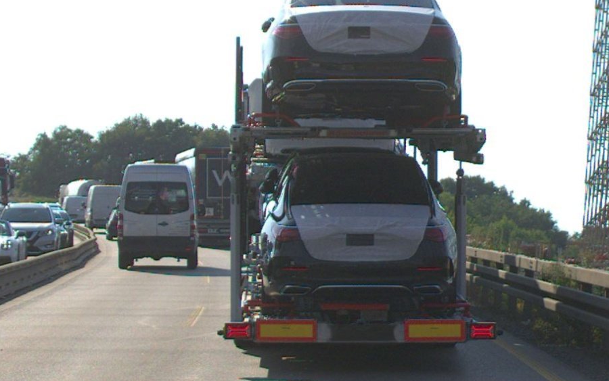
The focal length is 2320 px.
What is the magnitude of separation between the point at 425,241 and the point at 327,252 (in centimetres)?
89

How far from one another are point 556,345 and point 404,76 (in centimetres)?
622

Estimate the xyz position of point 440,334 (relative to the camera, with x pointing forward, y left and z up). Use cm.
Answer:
(2113, -124, -131)

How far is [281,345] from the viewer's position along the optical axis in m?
21.0

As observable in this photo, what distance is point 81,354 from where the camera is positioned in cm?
2366

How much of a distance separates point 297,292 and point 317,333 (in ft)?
1.39

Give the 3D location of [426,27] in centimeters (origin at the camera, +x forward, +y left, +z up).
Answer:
(2093, -110, 146)

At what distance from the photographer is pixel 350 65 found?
823 inches

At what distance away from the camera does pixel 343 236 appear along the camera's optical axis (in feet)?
68.5

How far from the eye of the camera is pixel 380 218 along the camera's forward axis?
20.9m

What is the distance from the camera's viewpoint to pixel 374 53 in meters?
20.9

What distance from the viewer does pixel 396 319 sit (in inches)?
900

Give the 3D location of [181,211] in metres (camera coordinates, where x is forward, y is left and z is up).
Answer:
(57.26, 3.01, -0.51)

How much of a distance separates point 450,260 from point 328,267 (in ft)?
3.85

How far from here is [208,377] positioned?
21154 mm

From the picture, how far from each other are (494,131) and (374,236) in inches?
64.5

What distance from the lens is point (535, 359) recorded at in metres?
23.6
